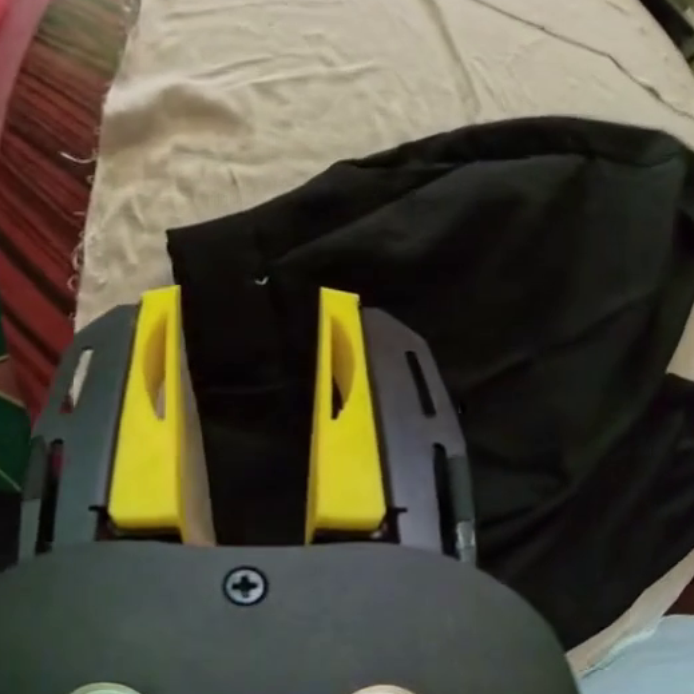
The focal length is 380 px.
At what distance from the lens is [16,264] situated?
0.185 metres

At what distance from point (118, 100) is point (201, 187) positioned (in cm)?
9.6

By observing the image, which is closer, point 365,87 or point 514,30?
point 365,87

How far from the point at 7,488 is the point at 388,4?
0.631 meters

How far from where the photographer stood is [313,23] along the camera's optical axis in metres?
0.262

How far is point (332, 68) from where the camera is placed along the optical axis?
10.42 inches

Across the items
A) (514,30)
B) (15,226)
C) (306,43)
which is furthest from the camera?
(514,30)

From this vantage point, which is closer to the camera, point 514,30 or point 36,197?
point 36,197

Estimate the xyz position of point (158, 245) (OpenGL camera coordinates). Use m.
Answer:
(-0.122, 0.066, -0.218)

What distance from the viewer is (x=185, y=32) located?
222 mm

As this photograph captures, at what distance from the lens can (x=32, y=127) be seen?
0.184 meters

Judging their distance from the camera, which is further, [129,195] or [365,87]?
[365,87]

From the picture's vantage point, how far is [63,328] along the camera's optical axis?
19.6 cm

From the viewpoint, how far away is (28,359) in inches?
7.42

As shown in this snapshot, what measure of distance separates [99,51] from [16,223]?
0.166 metres

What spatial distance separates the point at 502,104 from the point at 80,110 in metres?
0.393

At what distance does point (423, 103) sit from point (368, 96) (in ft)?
0.177

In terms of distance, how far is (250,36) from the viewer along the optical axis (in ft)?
0.793

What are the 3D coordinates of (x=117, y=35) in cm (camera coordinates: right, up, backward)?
(-18.0, 26.3, -20.2)

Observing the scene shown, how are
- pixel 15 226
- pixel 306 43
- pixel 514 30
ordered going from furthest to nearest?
pixel 514 30 → pixel 306 43 → pixel 15 226

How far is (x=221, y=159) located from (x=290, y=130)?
2.35 inches

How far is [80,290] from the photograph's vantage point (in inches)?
7.81

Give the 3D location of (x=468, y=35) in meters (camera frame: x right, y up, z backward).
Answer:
(0.159, 0.329, -0.323)
